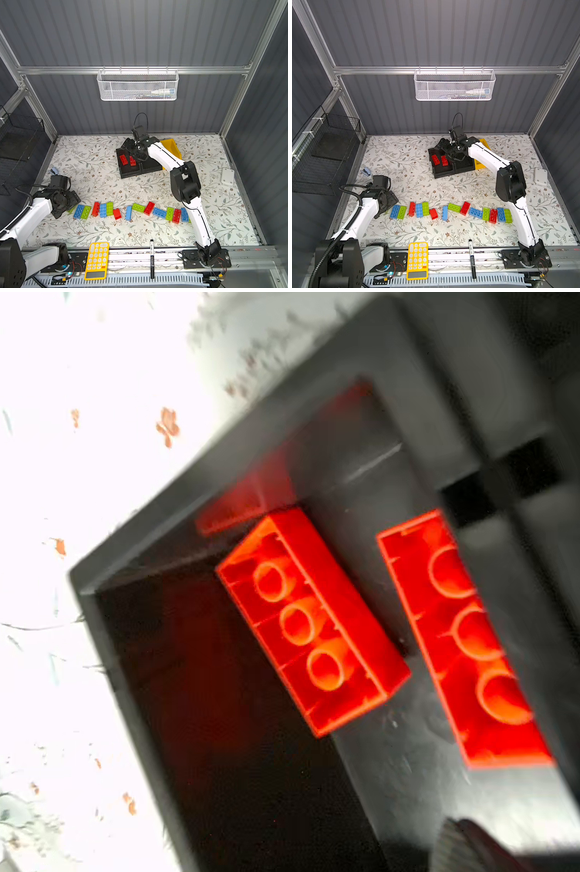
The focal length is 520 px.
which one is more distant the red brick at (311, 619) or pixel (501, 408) the red brick at (311, 619)
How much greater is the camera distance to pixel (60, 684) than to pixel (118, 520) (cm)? 7.4 centimetres
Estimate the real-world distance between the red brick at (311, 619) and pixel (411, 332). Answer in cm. 10.1 centimetres
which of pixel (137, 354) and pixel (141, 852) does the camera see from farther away pixel (141, 852)
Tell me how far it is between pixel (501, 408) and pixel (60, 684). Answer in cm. 32.9 centimetres
